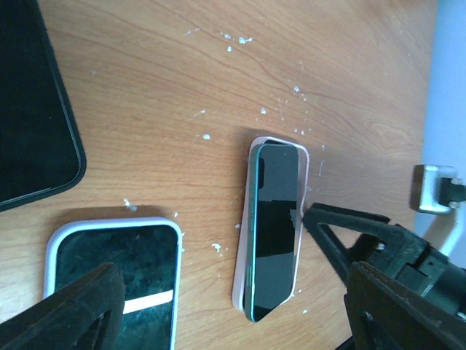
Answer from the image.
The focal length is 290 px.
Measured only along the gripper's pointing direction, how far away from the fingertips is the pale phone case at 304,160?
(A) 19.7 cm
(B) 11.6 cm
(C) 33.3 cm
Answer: (A) 19.7 cm
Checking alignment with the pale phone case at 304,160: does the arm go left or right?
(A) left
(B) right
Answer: (B) right
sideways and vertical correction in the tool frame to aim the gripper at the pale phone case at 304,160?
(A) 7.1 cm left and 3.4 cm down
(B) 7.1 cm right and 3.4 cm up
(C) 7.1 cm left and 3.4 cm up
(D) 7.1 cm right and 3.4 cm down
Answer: (D) 7.1 cm right and 3.4 cm down
